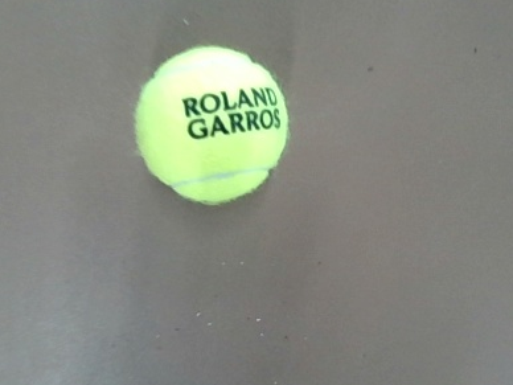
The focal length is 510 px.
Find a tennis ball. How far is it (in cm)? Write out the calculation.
Location: (213, 123)
Edges: (149, 78), (273, 169)
Size in pixels = √((273 - 149)² + (169 - 78)²) = 154 px
Actual size ≈ 6.6 cm
Distance from the camera = focal length × actual size / size in pixels = 510 × 6.6 / 154 = 21.9 cm
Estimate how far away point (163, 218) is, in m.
0.279
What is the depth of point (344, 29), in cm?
25.5
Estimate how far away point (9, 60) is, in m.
0.244
